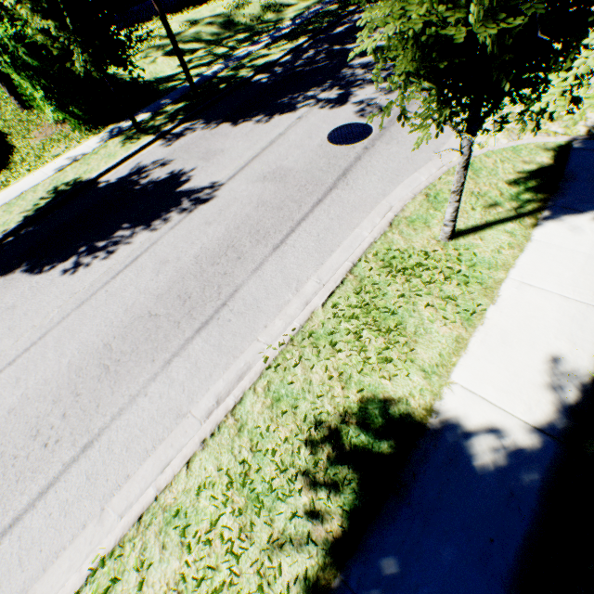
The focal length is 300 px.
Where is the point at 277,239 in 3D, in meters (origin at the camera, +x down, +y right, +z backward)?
(-1.10, -0.37, -5.71)

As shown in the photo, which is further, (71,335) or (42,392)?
(71,335)

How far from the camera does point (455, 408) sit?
10.7 feet

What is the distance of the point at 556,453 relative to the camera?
9.36 ft

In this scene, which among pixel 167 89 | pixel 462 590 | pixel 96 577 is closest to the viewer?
pixel 462 590

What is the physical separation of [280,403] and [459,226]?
12.7ft

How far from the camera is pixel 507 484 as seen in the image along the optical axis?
2.80m

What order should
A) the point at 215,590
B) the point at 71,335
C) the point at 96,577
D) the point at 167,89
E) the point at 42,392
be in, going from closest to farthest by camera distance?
the point at 215,590
the point at 96,577
the point at 42,392
the point at 71,335
the point at 167,89

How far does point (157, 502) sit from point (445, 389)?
3527 mm

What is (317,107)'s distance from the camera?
28.8 feet

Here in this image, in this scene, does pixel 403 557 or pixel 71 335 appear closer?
pixel 403 557

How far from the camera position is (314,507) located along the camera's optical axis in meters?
2.99

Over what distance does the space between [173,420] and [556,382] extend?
4610mm

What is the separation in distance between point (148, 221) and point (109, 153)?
16.5 ft

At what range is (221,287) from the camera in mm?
5301

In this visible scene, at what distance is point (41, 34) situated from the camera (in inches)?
309

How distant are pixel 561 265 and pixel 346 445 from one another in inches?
146

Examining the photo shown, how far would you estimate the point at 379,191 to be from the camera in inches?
232

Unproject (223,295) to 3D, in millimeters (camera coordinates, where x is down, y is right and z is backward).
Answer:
(-24, -1285, -5172)

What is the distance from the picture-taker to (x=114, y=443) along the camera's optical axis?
402 cm

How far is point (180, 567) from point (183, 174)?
8.19m

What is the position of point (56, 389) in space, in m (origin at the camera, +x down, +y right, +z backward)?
(1.48, -3.86, -4.76)

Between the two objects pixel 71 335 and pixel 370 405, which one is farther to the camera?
pixel 71 335
